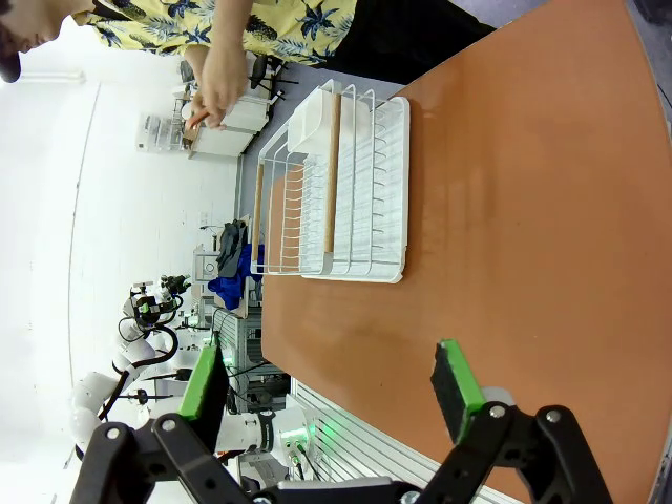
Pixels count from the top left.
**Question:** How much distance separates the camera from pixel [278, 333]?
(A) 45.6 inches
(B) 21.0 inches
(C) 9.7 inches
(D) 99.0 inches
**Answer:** A

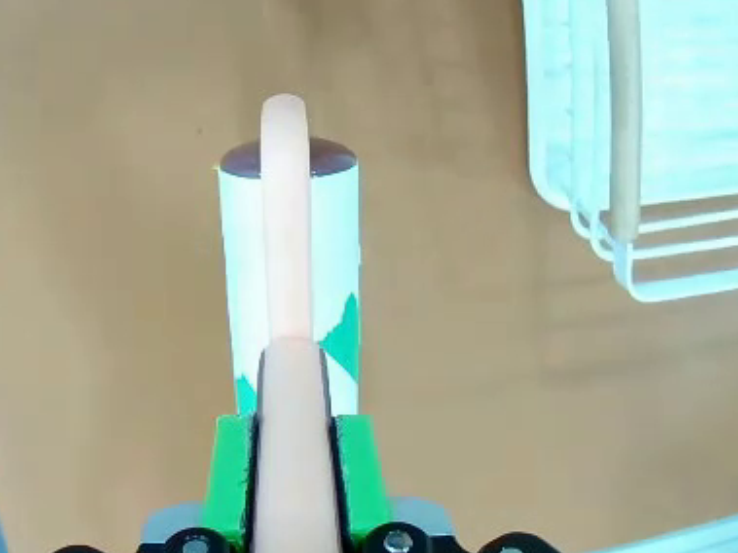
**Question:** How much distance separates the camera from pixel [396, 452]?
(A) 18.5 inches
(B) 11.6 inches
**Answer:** A

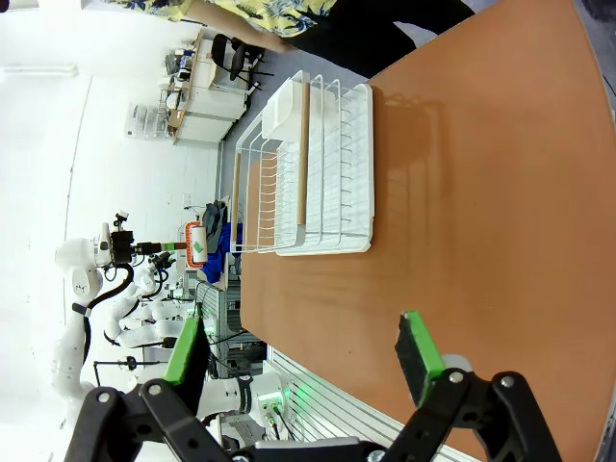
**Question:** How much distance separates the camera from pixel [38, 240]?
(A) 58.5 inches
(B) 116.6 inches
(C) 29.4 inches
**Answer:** B

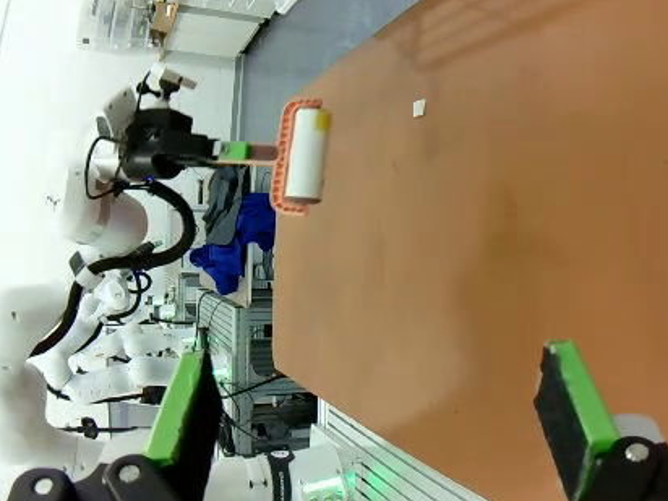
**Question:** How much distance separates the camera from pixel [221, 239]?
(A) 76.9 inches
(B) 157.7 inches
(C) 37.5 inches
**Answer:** A

